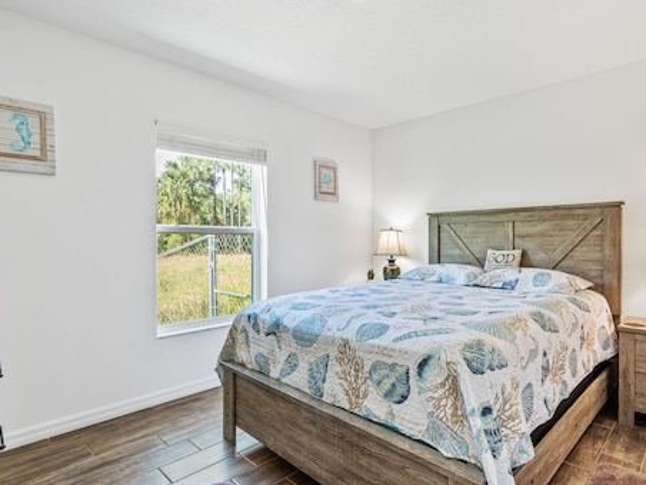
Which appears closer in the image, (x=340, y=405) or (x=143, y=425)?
(x=340, y=405)

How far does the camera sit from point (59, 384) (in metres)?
2.72

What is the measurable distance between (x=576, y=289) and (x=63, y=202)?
140 inches

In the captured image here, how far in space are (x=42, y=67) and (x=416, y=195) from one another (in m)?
3.25

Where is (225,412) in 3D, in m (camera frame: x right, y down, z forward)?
(-0.57, 1.04, 2.46)

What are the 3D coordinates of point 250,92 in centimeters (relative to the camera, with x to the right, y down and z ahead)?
(-61, -135, 362)

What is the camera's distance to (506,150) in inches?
136

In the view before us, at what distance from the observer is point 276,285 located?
3781mm

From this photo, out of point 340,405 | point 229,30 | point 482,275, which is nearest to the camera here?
point 340,405

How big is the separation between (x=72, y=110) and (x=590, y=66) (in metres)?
3.72

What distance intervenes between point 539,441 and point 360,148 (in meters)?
3.70

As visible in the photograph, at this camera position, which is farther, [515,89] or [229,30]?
[515,89]

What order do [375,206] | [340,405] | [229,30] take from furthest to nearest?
[375,206], [229,30], [340,405]

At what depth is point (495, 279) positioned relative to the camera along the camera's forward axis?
2951 millimetres

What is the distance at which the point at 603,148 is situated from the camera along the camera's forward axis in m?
2.81

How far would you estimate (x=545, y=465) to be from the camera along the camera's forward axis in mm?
1614

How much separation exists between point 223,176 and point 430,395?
9.15 feet

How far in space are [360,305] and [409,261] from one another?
7.58ft

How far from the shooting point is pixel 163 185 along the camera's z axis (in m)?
3.24

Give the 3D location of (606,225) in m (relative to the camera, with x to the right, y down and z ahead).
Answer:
(2.24, -0.13, 2.75)

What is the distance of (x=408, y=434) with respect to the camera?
1.42 meters

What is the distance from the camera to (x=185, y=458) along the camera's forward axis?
2.29m

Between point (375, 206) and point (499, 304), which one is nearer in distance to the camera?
point (499, 304)
